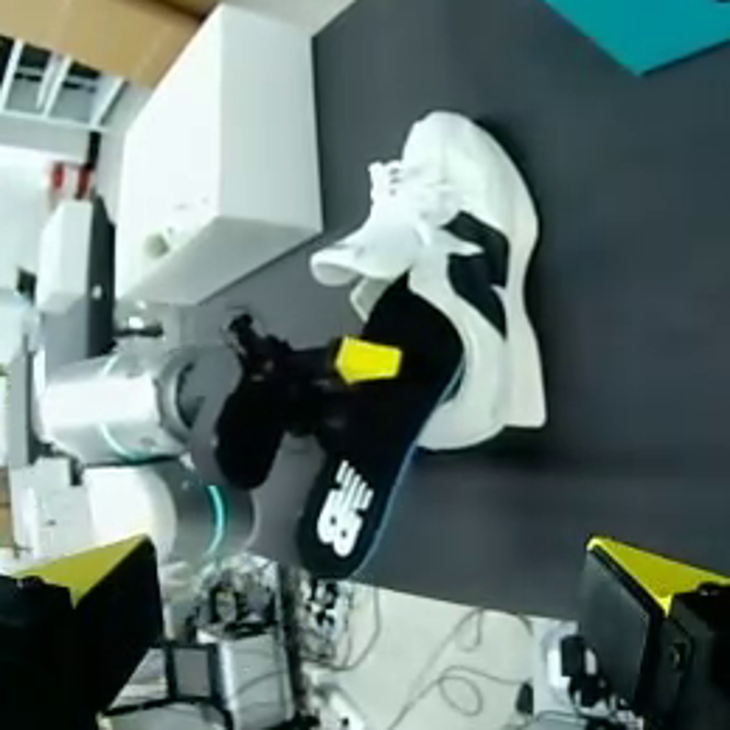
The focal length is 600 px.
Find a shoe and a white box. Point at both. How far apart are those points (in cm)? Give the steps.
Shoe: pixel (456, 223), depth ≈ 45.4 cm
White box: pixel (217, 155), depth ≈ 61.4 cm
Offset across the image ≈ 26.0 cm
Depth offset = 61.4 - 45.4 = 16.0 cm
Distance = √(offset across the image² + depth offset²) = √(26.0² + 16.0²) = 30.5 cm
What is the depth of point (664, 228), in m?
0.384
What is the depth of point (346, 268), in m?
0.425
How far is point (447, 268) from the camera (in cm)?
43.2
